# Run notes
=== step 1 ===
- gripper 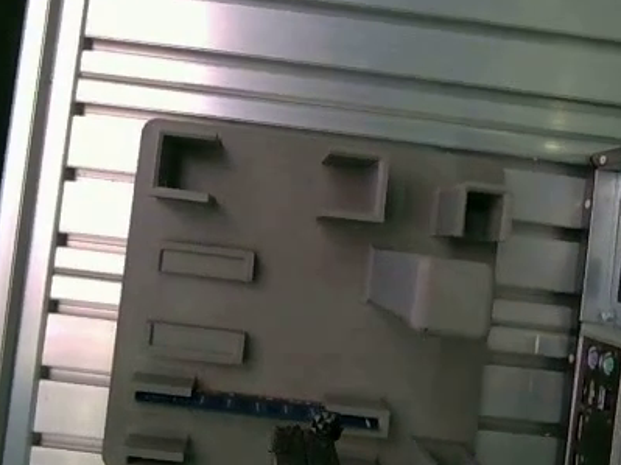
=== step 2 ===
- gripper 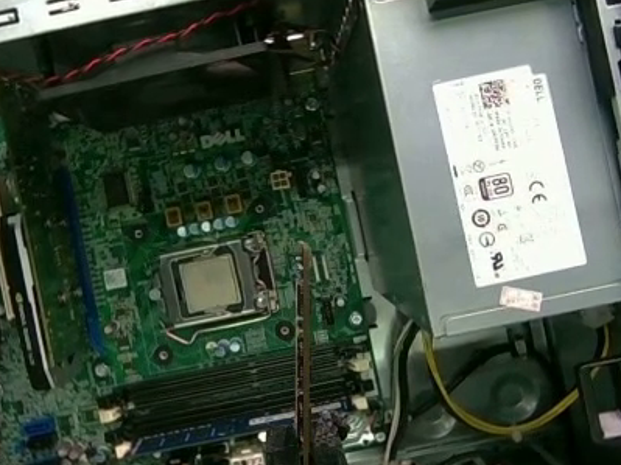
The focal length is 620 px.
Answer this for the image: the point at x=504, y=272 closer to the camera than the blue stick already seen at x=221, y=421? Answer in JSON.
{"value": true}
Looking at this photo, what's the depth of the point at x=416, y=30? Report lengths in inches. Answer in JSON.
{"value_in": 9.1}
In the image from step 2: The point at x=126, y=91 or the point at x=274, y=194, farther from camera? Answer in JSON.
{"value": "point at x=274, y=194"}
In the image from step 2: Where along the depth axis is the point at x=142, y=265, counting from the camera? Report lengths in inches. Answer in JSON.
{"value_in": 14.5}
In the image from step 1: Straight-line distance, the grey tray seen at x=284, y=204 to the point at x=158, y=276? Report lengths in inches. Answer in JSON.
{"value_in": 3.3}
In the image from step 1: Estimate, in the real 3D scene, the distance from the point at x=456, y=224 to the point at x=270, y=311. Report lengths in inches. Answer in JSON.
{"value_in": 4.6}
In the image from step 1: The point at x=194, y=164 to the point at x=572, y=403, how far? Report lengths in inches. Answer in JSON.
{"value_in": 10.3}
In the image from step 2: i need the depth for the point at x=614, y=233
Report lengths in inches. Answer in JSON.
{"value_in": 9.3}
